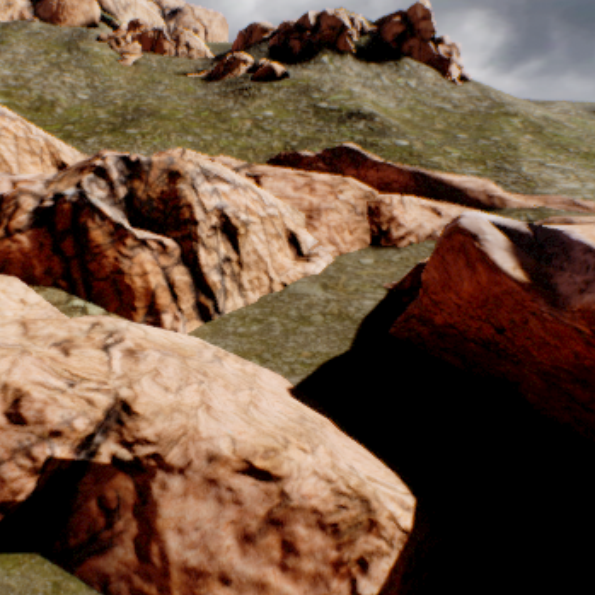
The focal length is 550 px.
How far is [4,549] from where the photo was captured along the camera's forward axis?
38.3 feet

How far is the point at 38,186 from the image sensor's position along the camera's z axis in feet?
76.8

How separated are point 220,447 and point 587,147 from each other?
48.6 m

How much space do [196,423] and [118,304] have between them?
9940 mm

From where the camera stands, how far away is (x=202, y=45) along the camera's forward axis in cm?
8097

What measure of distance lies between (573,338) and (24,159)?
28.9m

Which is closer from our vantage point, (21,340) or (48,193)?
(21,340)

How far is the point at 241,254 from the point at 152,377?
1148 centimetres

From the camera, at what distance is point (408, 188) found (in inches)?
1446

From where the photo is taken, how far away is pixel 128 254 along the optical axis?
21874 mm

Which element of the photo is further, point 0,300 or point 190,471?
point 0,300

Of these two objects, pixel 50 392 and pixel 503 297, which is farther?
pixel 503 297

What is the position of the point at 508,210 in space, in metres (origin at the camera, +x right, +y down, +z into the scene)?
(12.16, -5.03, 35.25)

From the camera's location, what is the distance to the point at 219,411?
1373 cm

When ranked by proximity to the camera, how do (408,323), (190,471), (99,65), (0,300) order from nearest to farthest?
(190,471)
(0,300)
(408,323)
(99,65)

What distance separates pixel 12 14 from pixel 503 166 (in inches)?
2793

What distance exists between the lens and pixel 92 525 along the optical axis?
39.1 ft

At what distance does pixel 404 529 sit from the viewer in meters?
12.5

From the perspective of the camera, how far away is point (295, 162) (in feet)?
140

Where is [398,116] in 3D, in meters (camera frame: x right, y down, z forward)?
(9.27, -17.52, 57.00)

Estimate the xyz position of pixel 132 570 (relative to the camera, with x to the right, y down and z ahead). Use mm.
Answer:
(-3755, 6175, 11531)

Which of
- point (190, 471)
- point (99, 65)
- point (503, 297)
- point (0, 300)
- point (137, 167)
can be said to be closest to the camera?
point (190, 471)

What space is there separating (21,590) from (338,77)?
212 feet
